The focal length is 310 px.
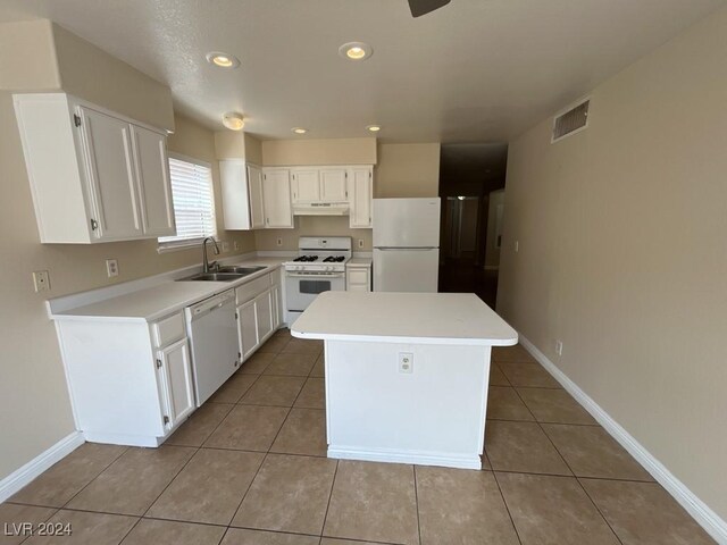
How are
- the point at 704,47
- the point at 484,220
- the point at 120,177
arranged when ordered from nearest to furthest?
the point at 704,47 < the point at 120,177 < the point at 484,220

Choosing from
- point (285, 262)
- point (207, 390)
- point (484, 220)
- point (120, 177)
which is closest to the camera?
point (120, 177)

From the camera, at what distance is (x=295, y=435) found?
2.05 metres

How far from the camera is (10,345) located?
160cm

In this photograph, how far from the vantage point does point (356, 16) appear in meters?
1.48

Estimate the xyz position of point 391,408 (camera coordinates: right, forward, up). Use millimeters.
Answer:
(159, 1750, -776)

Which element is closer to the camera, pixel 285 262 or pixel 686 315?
pixel 686 315

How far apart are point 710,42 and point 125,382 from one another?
357 cm

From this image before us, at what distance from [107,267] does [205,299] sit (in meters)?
0.65

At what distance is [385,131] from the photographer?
344 centimetres

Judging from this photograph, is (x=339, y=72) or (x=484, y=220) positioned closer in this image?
(x=339, y=72)

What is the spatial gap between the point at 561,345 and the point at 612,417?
692 mm

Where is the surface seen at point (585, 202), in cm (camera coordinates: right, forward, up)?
(170, 234, 53)

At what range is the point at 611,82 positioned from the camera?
82.2 inches

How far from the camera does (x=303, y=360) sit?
313cm

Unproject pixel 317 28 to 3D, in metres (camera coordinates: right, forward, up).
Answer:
(-0.24, 1.57, 1.25)

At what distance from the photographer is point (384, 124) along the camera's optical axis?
10.5 feet

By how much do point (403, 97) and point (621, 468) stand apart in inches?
113

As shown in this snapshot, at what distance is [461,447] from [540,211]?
238cm

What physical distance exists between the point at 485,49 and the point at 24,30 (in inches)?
93.4

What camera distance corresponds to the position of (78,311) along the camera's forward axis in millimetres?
1824

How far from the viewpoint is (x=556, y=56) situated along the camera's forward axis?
1841 millimetres

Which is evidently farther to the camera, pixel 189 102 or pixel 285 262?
pixel 285 262
